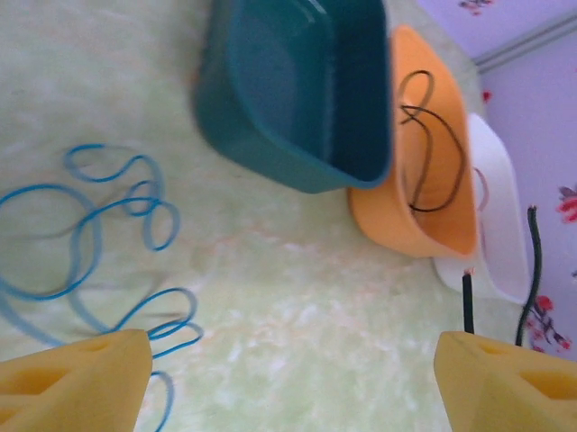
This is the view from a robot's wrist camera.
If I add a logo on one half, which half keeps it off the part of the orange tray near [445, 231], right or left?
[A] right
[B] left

[B]

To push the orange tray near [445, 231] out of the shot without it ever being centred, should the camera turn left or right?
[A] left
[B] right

[A]

